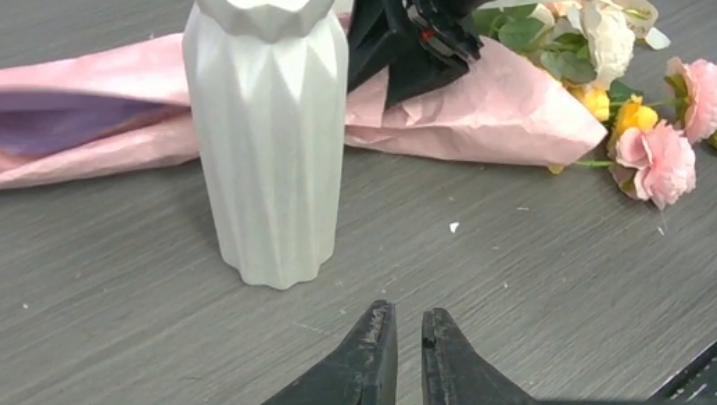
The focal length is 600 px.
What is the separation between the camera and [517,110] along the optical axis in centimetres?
46.1

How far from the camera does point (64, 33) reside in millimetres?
556

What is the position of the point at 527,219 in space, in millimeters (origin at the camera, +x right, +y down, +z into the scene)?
(141, 14, 487)

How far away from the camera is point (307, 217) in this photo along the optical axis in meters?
0.365

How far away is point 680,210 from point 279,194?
370 millimetres

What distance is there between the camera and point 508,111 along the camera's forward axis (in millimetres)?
462

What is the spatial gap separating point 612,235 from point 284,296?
0.897ft

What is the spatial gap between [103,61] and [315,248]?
24.1cm

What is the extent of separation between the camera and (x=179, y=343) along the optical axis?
0.404 meters

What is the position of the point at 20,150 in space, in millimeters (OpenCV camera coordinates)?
(-231, -35, 437)

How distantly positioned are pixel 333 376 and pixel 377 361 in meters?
0.011

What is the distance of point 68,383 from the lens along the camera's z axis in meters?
0.384

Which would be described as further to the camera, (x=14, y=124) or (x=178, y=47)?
(x=178, y=47)

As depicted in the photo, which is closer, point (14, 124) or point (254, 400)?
point (254, 400)

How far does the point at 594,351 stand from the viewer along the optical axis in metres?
0.423

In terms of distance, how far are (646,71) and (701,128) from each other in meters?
0.122

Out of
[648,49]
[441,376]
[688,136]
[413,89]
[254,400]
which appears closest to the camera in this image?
[441,376]

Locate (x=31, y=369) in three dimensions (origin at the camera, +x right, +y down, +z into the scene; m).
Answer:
(-0.204, 0.106, 0.387)

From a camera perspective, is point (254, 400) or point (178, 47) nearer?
point (254, 400)

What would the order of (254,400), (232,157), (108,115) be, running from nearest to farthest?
(232,157) < (254,400) < (108,115)

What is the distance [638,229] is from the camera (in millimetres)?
491

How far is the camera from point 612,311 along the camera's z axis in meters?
0.444

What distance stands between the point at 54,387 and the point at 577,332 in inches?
14.07
